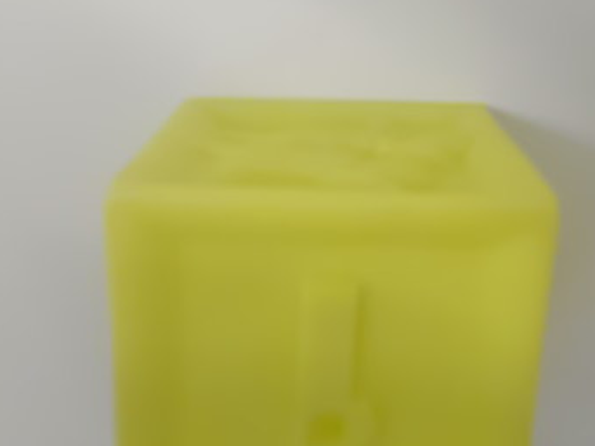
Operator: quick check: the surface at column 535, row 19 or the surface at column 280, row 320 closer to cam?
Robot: surface at column 280, row 320
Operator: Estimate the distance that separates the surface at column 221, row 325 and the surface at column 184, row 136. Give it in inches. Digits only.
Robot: 1.3
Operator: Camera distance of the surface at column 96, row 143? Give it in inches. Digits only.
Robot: 6.2
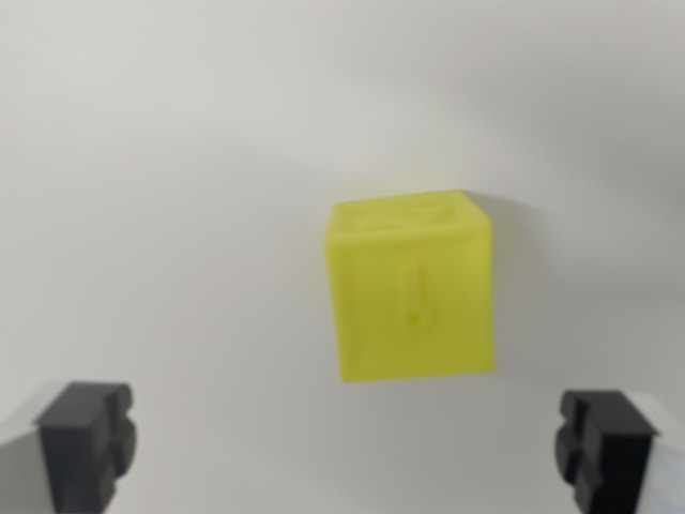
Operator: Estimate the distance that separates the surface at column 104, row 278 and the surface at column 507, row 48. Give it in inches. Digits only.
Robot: 7.5
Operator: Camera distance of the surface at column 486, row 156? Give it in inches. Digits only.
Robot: 8.6
